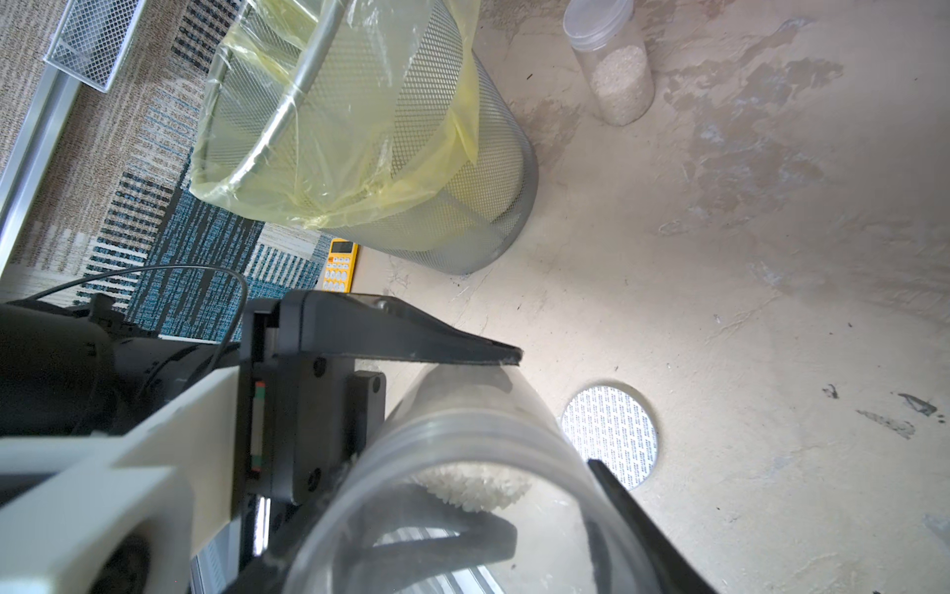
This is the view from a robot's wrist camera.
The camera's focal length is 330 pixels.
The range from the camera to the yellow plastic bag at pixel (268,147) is 0.204 metres.
